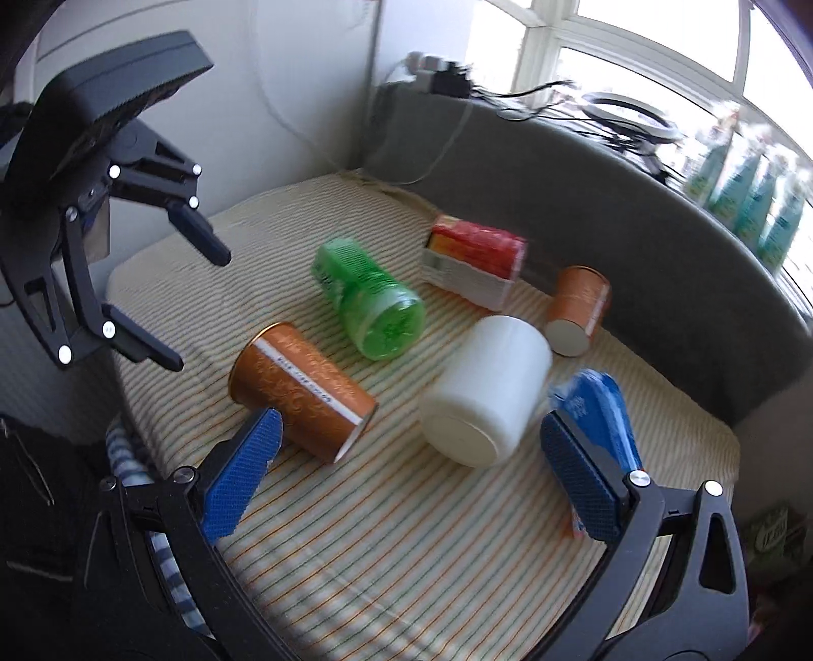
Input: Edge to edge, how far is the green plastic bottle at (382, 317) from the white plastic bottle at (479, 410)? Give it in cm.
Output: 4
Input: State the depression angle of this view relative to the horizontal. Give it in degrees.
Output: 47
